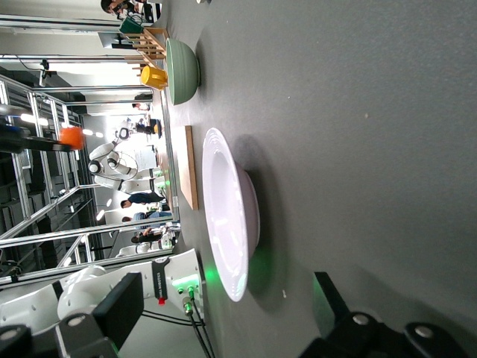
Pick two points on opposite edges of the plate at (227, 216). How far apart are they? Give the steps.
Physical span: about 17.4 cm
Opposite edges: (221, 132), (243, 295)
Span in pixels = sqrt((243 - 221)^2 + (295 - 132)^2) = 164 px
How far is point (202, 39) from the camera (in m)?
0.520
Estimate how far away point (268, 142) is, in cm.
28.0
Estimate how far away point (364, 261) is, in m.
0.165
